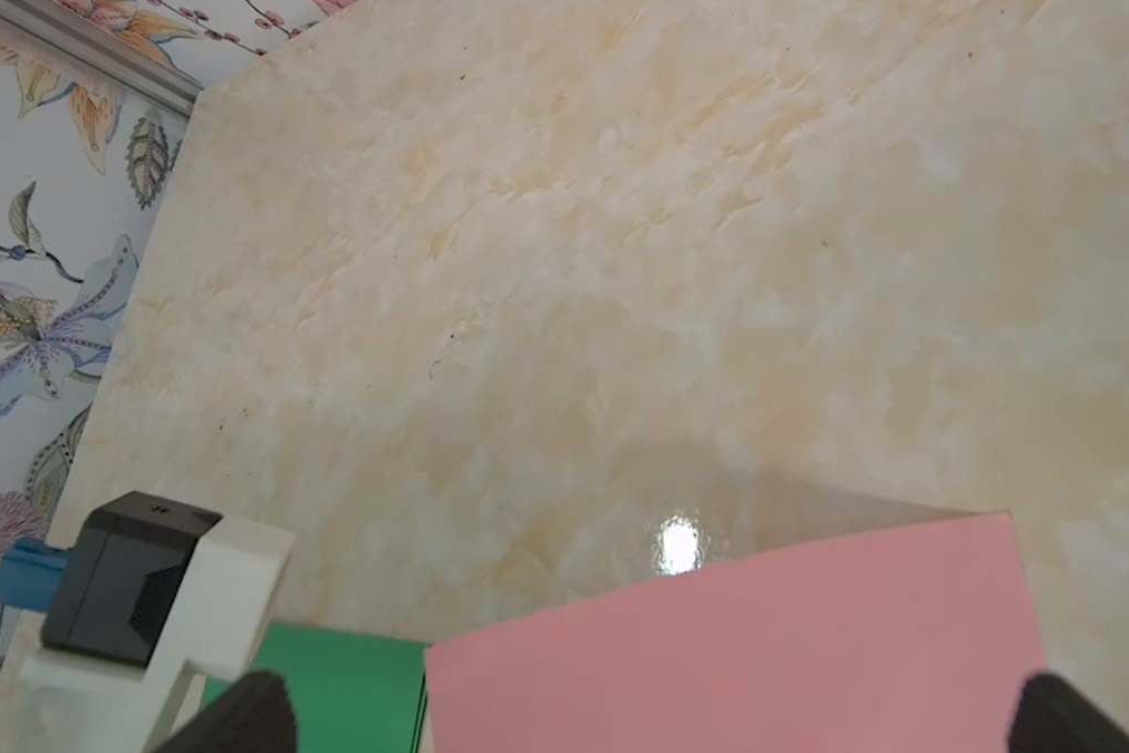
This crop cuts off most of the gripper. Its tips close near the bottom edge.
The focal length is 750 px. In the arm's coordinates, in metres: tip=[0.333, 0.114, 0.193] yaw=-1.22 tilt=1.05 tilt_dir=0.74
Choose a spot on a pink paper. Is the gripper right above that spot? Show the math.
Pink paper: pixel (724, 739)
Going straight down, the gripper lands at: (949, 719)
Error right in the image ~ -0.053 m
Error up in the image ~ -0.005 m
Image right, in the arm's axes = (cos(yaw), sin(yaw)) = (cos(-1.22), sin(-1.22)) = (0.344, -0.939)
Image up, in the arm's axes = (-sin(yaw), cos(yaw)) = (0.939, 0.344)
Move = error right * image right + error up * image up = -0.053 * (0.344, -0.939) + (-0.005) * (0.939, 0.344) = (-0.023, 0.048) m
Goal = tip + move = (0.333, 0.114) + (-0.023, 0.048) = (0.310, 0.162) m
Length of the move = sqrt((-0.023)**2 + 0.048**2) = 0.053 m
Lined up (within 0.02 m)? 0.053 >= 0.02, so no
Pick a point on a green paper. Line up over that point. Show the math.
Green paper: pixel (353, 678)
Going straight down, the gripper lands at: (949, 719)
Error right in the image ~ -0.304 m
Error up in the image ~ 0.013 m
Image right, in the arm's axes = (cos(yaw), sin(yaw)) = (cos(-1.22), sin(-1.22)) = (0.344, -0.939)
Image up, in the arm's axes = (-sin(yaw), cos(yaw)) = (0.939, 0.344)
Move = error right * image right + error up * image up = -0.304 * (0.344, -0.939) + 0.013 * (0.939, 0.344) = (-0.092, 0.290) m
Goal = tip + move = (0.333, 0.114) + (-0.092, 0.290) = (0.241, 0.404) m
Length of the move = sqrt((-0.092)**2 + 0.290**2) = 0.304 m
Lined up before moving (within 0.02 m)? 0.304 >= 0.02, so no
